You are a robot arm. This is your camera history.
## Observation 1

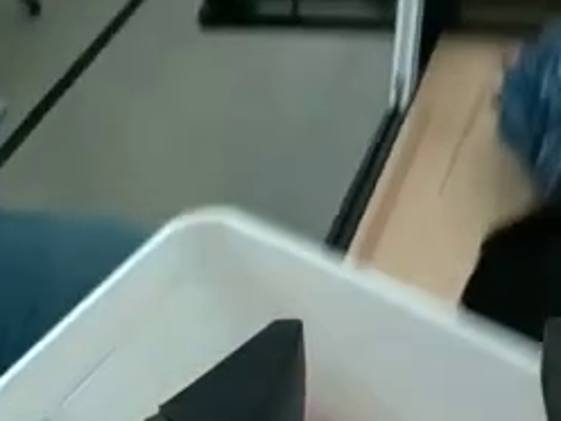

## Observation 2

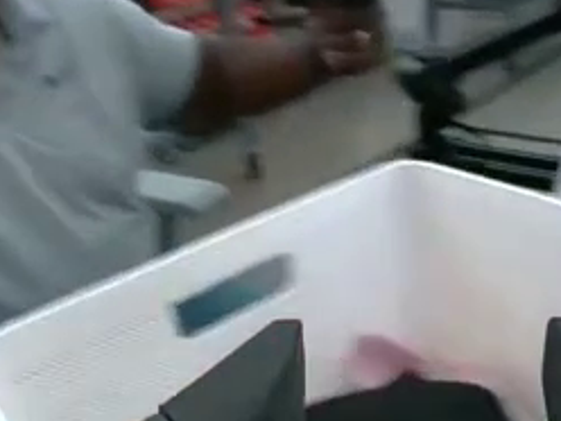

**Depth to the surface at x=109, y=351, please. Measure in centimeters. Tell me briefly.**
Depth: 39.3 cm.

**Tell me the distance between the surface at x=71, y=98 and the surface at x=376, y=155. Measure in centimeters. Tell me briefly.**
Just about 272.1 cm.

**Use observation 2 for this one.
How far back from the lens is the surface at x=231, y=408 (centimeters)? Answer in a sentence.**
I'd say 7.4 cm.

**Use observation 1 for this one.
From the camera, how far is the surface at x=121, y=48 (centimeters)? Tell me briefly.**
Depth: 269.0 cm.

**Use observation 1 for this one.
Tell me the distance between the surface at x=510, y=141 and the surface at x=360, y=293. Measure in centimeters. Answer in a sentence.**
I'd say 28.4 cm.

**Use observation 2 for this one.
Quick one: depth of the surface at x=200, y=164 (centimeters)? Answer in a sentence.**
It's 364.7 cm away.

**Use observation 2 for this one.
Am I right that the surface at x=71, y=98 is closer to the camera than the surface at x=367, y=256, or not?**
no

